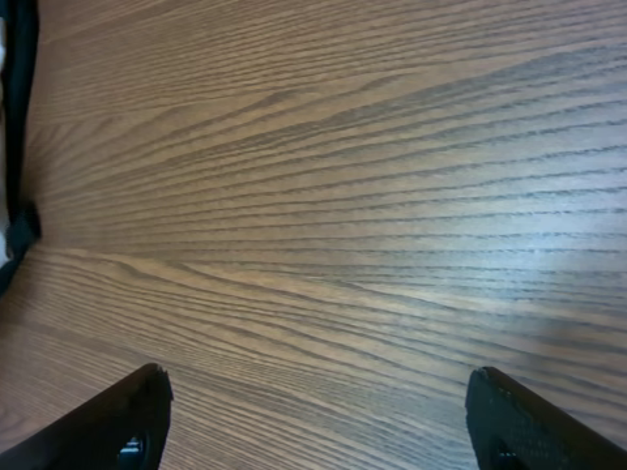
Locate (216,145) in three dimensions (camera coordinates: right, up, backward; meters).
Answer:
(-0.070, 0.065, -0.306)

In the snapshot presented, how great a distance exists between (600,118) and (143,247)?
0.311 metres

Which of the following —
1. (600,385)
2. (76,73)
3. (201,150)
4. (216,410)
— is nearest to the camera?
(600,385)

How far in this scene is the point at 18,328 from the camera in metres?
0.421

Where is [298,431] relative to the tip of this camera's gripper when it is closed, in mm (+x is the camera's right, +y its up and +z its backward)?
(-10, -84, -160)

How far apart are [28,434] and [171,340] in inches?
8.49

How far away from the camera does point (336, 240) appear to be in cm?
25.1

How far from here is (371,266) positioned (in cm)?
23.9

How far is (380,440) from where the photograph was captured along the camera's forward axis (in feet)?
0.750

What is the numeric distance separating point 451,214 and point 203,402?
0.209m

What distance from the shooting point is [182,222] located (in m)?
0.317

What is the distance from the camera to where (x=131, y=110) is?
35.9 centimetres

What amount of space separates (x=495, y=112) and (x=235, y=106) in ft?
0.569

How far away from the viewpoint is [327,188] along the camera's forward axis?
0.257 metres

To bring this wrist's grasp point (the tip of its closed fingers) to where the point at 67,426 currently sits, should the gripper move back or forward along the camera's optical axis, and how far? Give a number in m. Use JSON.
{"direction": "back", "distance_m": 0.030}

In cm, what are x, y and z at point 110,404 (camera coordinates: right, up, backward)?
(-3.5, -2.9, -7.3)

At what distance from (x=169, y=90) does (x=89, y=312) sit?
0.201 metres

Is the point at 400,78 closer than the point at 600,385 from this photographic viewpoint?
No

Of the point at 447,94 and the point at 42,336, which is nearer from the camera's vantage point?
the point at 447,94

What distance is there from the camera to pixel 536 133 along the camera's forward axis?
0.201m

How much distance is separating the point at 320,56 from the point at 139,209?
188mm

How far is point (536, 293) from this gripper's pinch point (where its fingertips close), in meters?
0.145

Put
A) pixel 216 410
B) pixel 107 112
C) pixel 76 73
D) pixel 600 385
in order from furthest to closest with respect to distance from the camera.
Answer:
pixel 76 73 > pixel 107 112 > pixel 216 410 > pixel 600 385

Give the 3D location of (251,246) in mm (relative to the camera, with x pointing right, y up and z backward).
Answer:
(-41, -7, -283)

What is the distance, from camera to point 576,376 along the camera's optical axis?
0.186 m

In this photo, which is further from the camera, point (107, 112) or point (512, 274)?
point (107, 112)

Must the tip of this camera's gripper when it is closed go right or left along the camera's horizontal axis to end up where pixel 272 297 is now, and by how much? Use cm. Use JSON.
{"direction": "left", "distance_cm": 2.7}
